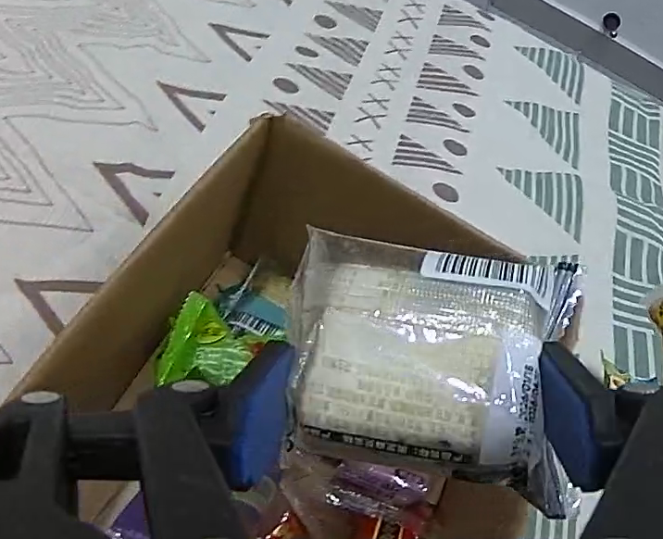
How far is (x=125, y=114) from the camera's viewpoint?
0.37 m

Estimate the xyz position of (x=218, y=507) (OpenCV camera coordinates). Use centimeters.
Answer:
(-1.3, 2.7, 7.4)

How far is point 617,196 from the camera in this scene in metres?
0.48

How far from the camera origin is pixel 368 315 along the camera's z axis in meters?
0.15

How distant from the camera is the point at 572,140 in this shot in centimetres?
50.7

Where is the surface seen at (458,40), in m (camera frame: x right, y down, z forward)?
(0.100, -0.182, 0.522)

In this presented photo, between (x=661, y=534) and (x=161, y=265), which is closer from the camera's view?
(x=661, y=534)

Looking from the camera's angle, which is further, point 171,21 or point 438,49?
point 438,49

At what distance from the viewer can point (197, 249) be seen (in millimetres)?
276

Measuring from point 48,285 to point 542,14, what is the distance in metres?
1.40

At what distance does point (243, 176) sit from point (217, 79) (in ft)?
0.53

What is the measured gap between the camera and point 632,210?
1.562 feet

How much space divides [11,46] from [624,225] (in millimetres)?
430

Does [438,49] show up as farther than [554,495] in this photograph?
Yes

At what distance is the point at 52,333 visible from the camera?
0.939ft

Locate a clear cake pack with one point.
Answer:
[416, 370]

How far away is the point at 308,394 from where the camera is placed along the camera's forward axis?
0.14 m
